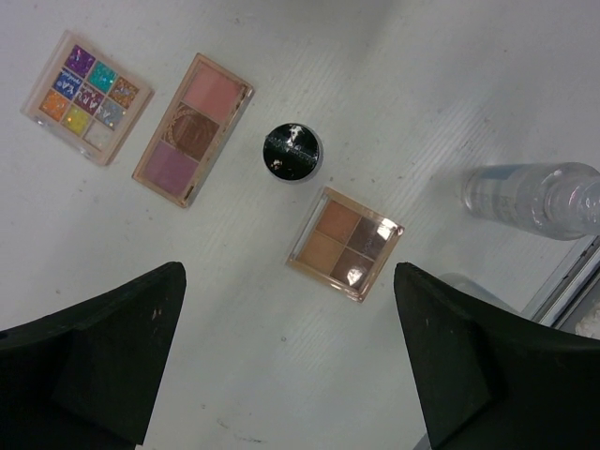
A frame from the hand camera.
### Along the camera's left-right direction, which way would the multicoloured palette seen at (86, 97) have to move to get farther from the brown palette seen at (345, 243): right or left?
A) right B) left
B

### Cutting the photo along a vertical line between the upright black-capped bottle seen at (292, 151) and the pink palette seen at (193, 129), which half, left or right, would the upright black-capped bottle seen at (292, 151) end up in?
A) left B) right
B

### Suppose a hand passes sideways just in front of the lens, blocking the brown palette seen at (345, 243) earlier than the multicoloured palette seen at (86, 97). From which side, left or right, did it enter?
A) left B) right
B

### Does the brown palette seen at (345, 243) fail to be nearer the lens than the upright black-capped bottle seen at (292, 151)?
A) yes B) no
A

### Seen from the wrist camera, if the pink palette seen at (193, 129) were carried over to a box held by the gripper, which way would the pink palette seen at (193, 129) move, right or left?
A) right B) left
A

